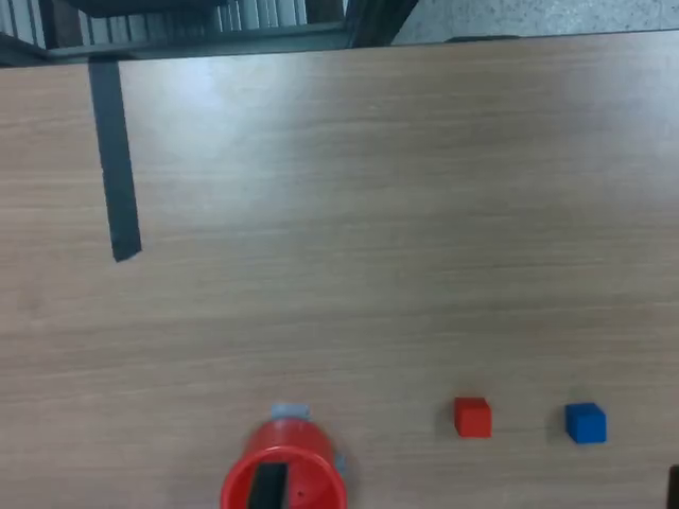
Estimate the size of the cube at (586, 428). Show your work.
Actual size ≈ 3.4 cm
Opposite edges: (586, 403), (586, 443)
Size in pixels = 443 - 403 = 40 px
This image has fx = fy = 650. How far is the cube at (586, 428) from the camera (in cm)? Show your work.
Depth = focal length * actual size / size in pixels = 650 * 3.4 / 40 = 55.2 cm
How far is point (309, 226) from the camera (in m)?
0.533
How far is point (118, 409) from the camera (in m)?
0.552
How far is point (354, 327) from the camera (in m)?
0.548
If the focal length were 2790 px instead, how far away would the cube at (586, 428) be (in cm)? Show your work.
Depth = focal length * actual size / size in pixels = 2790 * 3.4 / 40 = 237.2 cm
